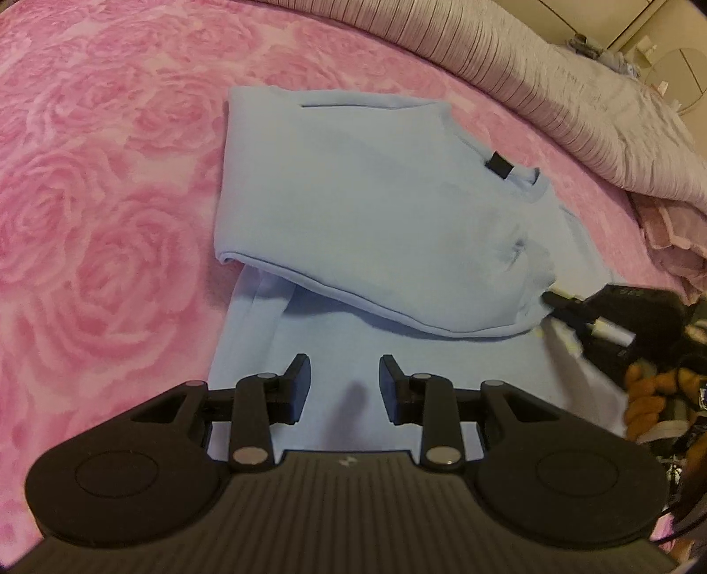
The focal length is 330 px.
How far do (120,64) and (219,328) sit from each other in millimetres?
288

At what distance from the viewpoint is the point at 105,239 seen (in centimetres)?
15.9

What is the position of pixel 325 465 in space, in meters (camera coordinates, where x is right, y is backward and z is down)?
(-0.004, -0.061, 0.035)

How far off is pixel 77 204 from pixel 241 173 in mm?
114

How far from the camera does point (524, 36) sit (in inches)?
17.71

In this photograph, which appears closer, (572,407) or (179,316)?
(179,316)

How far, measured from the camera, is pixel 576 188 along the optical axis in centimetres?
44.4

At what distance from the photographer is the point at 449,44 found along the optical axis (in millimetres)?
361

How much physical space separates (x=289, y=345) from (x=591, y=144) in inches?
24.56

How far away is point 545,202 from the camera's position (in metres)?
0.372

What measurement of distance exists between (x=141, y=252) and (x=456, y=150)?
0.312m

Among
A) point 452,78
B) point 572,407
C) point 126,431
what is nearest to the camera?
point 126,431

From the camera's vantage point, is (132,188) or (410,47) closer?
(132,188)

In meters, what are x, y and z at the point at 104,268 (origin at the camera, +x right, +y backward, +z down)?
(-0.138, -0.153, -0.014)

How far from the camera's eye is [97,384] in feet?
0.425

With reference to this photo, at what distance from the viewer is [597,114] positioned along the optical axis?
44.2 centimetres

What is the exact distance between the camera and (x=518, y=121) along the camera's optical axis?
17.22 inches

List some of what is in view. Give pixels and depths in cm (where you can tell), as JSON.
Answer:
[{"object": "quilt", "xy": [575, 111], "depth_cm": 41.3}, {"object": "bed", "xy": [111, 221], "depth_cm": 16.5}, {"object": "sweatshirt", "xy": [363, 199]}]
